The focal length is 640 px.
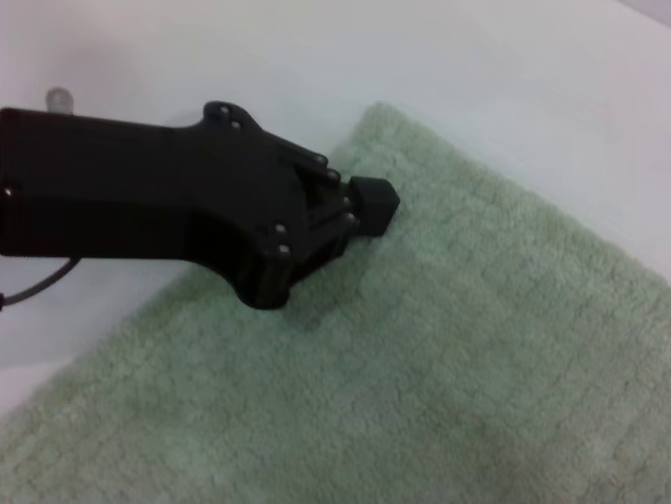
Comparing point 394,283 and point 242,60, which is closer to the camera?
point 394,283

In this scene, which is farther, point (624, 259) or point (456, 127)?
point (456, 127)

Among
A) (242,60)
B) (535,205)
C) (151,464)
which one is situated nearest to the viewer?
(151,464)

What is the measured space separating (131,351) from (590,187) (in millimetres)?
194

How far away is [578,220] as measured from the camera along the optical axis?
0.840 feet

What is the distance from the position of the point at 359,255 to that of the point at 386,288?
18mm

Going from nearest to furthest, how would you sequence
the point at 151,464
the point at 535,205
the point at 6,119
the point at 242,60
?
the point at 6,119 < the point at 151,464 < the point at 535,205 < the point at 242,60

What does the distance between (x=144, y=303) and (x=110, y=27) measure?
17.4 centimetres

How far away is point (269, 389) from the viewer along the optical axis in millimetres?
231

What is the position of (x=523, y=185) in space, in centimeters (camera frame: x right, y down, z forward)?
(7.8, -2.8, 26.7)

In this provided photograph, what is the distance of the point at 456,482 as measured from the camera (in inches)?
8.26

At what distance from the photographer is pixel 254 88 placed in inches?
12.43

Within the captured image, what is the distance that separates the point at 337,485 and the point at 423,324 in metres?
0.066

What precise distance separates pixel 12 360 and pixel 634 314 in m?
0.234

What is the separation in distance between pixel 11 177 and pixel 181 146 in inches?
2.12

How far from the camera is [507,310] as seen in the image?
0.239m

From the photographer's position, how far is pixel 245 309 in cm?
24.8

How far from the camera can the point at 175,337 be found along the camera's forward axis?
0.244 meters

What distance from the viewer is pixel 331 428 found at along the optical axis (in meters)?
0.222

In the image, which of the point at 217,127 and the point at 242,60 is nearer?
the point at 217,127

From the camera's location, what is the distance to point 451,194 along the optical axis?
266 millimetres

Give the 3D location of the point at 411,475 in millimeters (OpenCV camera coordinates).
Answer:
(25, 74, 212)

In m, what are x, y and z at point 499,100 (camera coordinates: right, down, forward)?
(0.075, -0.069, 0.293)
